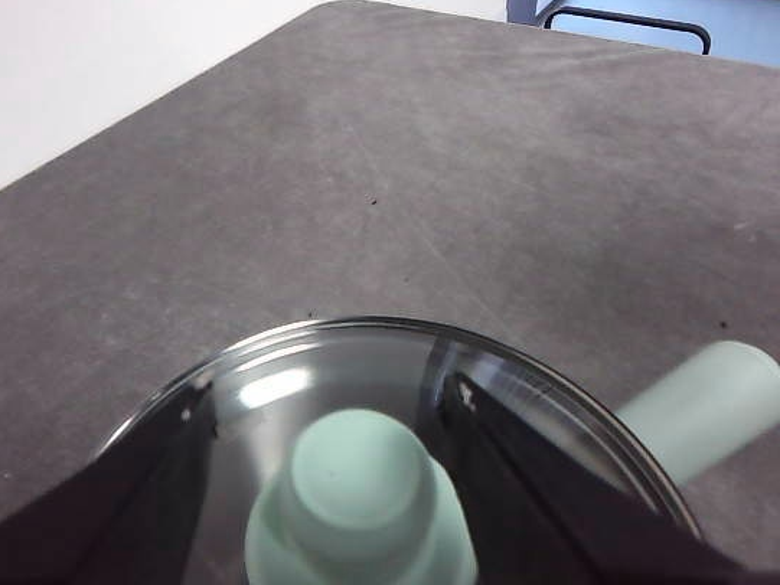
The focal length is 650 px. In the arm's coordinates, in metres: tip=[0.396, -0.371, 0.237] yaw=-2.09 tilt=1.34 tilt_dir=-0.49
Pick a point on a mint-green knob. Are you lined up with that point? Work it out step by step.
Mint-green knob: pixel (358, 506)
Where the gripper would land if lowered straight down: (345, 452)
Gap right in the image ≈ 0.001 m
Gap up in the image ≈ -0.011 m
Image right, in the arm's axes = (cos(yaw), sin(yaw)) = (cos(-2.09), sin(-2.09)) = (-0.496, -0.868)
Image up, in the arm's axes = (-sin(yaw), cos(yaw)) = (0.868, -0.496)
Move = gap right × image right + gap up × image up = 0.001 × (-0.496, -0.868) + (-0.011) × (0.868, -0.496) = (-0.010, 0.005) m
Goal = tip + move = (0.396, -0.371) + (-0.010, 0.005) = (0.386, -0.366) m
Distance to move = √((-0.010)² + 0.005²) = 0.011 m
Lined up (within 0.02 m)? 0.011 < 0.02, so yes
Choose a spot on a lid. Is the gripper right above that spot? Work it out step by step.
Lid: pixel (240, 408)
Where the gripper would land if lowered straight down: (345, 452)
Gap right in the image ≈ -0.040 m
Gap up in the image ≈ 0.059 m
Image right, in the arm's axes = (cos(yaw), sin(yaw)) = (cos(-2.09), sin(-2.09)) = (-0.496, -0.868)
Image up, in the arm's axes = (-sin(yaw), cos(yaw)) = (0.868, -0.496)
Move = gap right × image right + gap up × image up = -0.040 × (-0.496, -0.868) + 0.059 × (0.868, -0.496) = (0.071, 0.005) m
Goal = tip + move = (0.396, -0.371) + (0.071, 0.005) = (0.467, -0.366) m
Distance to move = √(0.071² + 0.005²) = 0.071 m
Lined up (within 0.02 m)? 0.071 ≥ 0.02, so no
